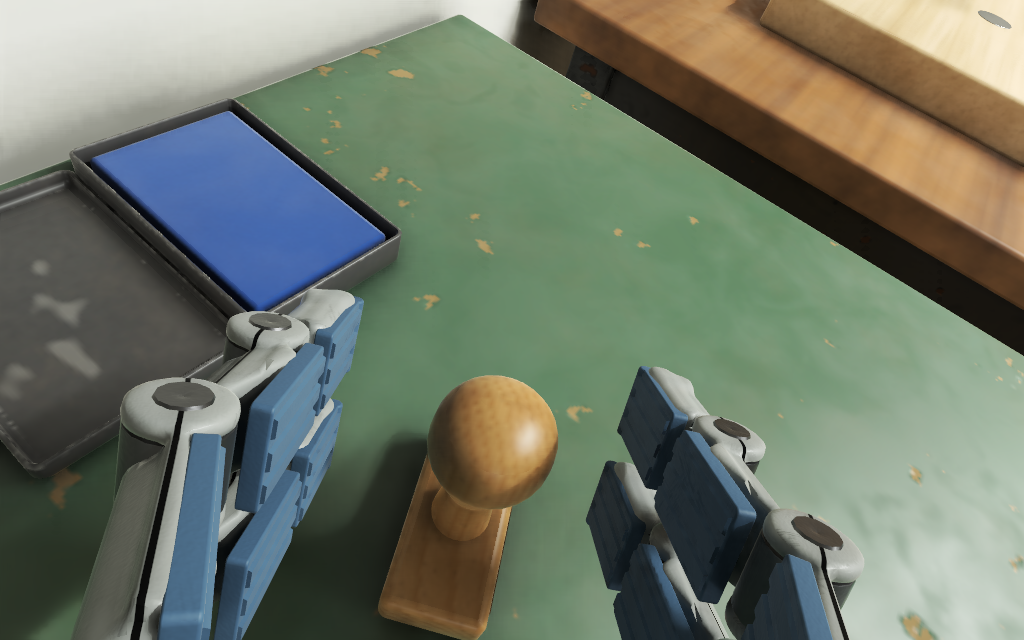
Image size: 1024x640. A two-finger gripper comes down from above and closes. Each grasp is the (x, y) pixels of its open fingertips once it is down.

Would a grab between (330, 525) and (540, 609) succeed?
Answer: No

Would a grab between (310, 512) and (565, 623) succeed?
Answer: No

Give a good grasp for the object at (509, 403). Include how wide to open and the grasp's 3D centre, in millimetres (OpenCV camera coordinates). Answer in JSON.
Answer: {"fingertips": [[385, 431], [570, 517]], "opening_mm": 53, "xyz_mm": [-9, 40, 163]}

